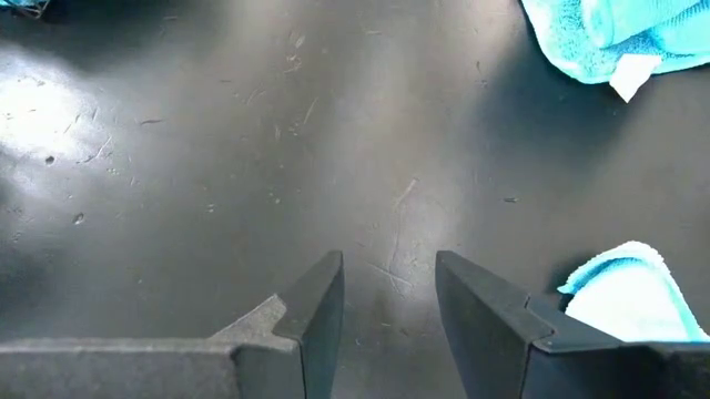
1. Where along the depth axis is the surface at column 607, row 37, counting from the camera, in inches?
8.5 in.
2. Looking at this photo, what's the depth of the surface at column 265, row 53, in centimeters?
23.4 cm.
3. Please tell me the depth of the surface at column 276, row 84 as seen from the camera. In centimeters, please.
22.9 cm.
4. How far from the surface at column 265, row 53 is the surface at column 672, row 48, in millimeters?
251 mm.
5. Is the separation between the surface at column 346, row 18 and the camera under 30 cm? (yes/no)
Yes.
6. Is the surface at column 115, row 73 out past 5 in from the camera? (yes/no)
Yes.
